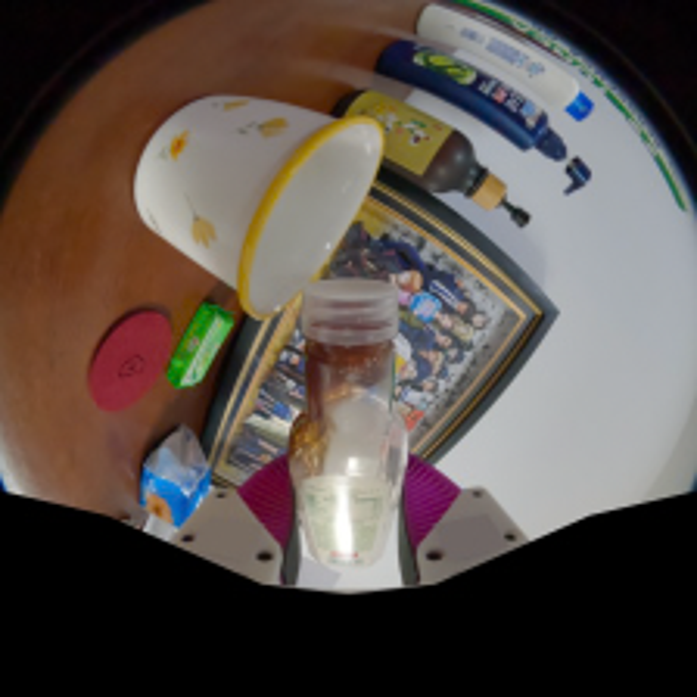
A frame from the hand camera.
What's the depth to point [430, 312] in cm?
31.5 cm or so.
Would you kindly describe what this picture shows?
A gripper holds a clear bottle with a translucent cap above a framed group photo, with a flower-patterned white container, several bottles, a red disc and small packets lying around it.
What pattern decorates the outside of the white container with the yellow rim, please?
Yellow flowers
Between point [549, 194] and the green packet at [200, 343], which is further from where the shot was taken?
Point [549, 194].
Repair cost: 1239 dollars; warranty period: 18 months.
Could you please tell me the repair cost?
The repair cost is 1239 dollars.
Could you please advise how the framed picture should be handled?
Gently, holding it by the frame
